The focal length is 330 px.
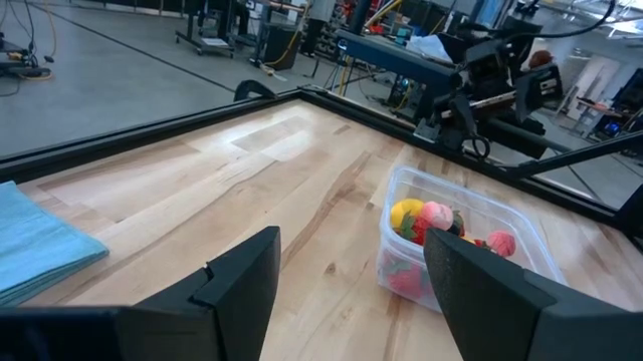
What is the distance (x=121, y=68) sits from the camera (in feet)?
8.784

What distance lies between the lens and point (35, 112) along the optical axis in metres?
1.785

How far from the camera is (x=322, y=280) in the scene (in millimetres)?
311

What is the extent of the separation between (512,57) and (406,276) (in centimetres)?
41.8

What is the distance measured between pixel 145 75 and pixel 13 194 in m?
2.858

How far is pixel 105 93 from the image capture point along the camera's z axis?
2213 millimetres

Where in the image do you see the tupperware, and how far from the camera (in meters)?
[400, 268], 0.293 meters

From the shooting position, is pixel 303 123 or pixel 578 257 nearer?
pixel 578 257

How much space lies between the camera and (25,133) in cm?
159.8

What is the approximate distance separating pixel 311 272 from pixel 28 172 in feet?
0.966

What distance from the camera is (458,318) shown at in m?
0.085

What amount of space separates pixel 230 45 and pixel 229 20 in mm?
336

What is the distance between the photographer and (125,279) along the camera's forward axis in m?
0.253

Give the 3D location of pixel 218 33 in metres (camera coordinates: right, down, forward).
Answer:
(-1.228, -1.755, 3.752)

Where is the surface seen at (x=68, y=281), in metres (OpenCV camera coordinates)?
(-0.189, 0.072, 0.238)

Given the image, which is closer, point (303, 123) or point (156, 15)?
point (303, 123)

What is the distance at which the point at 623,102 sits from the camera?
11.928 feet

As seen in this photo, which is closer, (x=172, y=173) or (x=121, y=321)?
(x=121, y=321)
